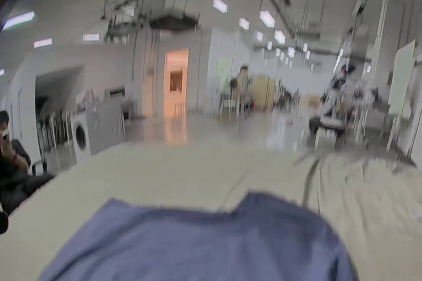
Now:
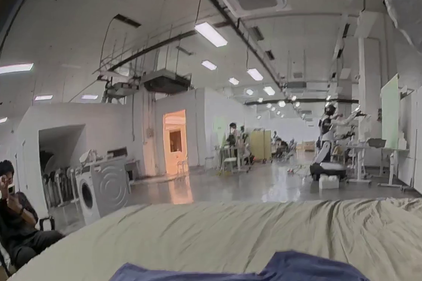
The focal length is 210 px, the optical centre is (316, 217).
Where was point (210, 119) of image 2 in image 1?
[214, 60]
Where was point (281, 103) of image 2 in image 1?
[290, 51]
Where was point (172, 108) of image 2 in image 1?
[176, 47]
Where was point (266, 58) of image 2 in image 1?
[281, 4]
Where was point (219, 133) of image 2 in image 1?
[222, 76]
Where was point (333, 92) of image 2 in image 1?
[347, 47]
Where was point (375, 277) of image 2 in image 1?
[343, 231]
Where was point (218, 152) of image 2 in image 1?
[219, 96]
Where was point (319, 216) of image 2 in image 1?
[303, 165]
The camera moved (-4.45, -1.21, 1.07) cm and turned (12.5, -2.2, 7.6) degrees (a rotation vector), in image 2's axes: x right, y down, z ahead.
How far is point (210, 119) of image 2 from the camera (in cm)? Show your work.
Match in image 1: (214, 60)
Lens distortion: too large to triangulate
Depth by eye ≈ 603.9 cm
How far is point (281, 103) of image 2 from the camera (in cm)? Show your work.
Match in image 1: (290, 51)
Lens distortion: too large to triangulate
Depth by eye ≈ 655.1 cm
